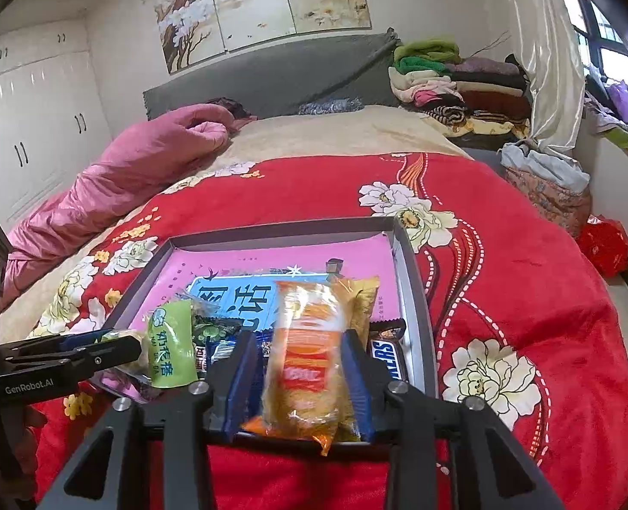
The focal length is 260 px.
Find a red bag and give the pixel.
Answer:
(604, 244)

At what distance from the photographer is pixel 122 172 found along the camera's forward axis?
0.586 metres

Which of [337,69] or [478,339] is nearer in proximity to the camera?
[478,339]

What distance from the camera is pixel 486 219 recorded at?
0.932 ft

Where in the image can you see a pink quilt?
[141,162]

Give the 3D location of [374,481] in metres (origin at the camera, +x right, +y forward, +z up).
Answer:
(0.037, 0.106, -0.128)

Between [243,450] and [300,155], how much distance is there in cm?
66.7

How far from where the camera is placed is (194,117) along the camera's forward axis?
1021 mm

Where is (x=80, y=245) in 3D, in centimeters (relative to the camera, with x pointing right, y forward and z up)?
(-65.2, 52.2, 3.7)

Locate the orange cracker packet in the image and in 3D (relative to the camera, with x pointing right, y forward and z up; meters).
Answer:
(308, 355), at (-0.003, 0.130, -0.052)

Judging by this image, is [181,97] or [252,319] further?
[181,97]

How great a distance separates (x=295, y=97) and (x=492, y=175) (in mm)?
1699

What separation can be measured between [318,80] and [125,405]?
6.737 feet

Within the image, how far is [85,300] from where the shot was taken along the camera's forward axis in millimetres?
273

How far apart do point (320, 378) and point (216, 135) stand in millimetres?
1070

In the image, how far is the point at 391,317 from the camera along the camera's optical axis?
204 millimetres

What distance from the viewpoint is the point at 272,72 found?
1.628 m

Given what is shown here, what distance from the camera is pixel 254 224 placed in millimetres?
379

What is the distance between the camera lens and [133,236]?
0.406 meters

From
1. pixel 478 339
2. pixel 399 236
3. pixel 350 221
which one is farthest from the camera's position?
pixel 350 221
